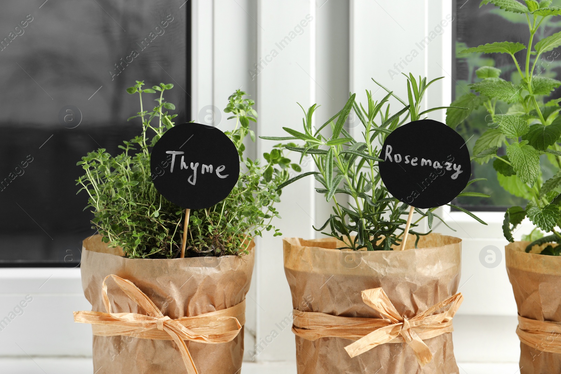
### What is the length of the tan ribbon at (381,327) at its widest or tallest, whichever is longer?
4.3 in.

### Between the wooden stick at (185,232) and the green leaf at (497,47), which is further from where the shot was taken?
The green leaf.

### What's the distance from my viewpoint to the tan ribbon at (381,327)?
13.6 in.

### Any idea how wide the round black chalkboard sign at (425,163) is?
2.6 in.

